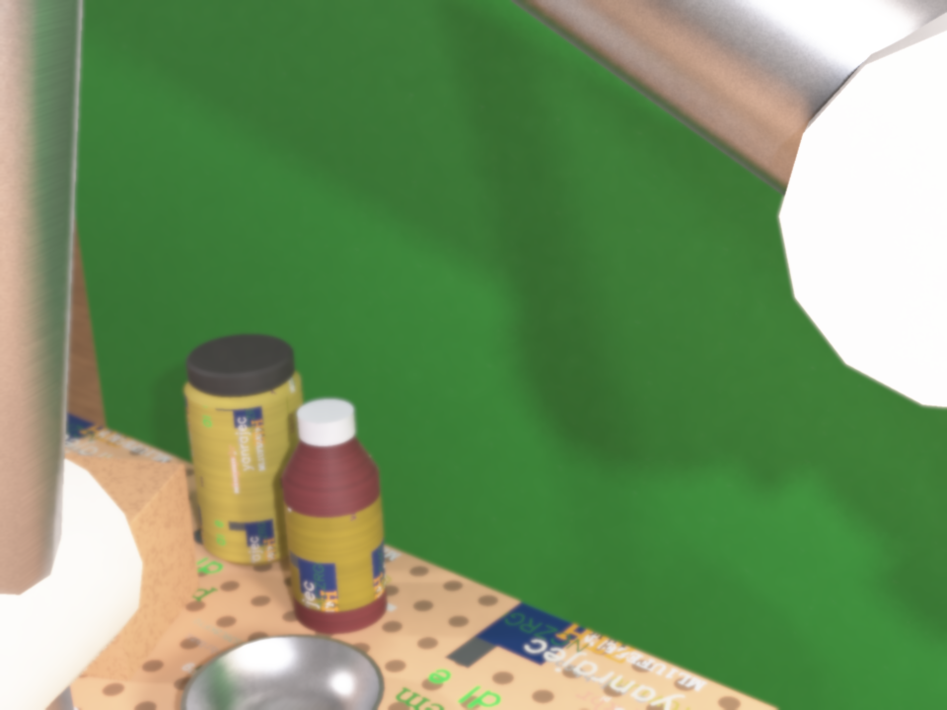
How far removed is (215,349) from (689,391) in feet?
0.934

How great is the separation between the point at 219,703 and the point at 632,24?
0.480m

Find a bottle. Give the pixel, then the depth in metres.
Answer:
(333,524), 0.779 metres

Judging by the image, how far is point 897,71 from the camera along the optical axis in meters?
0.345

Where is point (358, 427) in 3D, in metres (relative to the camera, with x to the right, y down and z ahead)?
(-0.086, 0.054, 1.099)

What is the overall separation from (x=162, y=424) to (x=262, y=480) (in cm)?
44.5

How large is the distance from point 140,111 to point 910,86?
0.885 meters

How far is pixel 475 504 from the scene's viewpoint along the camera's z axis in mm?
1043

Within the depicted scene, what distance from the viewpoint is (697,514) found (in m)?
0.914

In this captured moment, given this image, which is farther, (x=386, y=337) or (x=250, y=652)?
(x=386, y=337)

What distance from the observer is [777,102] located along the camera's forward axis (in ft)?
1.206

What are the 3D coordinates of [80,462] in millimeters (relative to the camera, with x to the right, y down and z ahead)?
(-222, 61, 827)

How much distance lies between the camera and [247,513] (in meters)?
0.855

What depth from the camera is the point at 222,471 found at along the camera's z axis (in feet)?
2.775

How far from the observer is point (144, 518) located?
30.59 inches

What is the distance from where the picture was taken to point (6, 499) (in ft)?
1.607

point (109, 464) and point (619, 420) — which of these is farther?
point (619, 420)

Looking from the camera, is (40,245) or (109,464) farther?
(109,464)
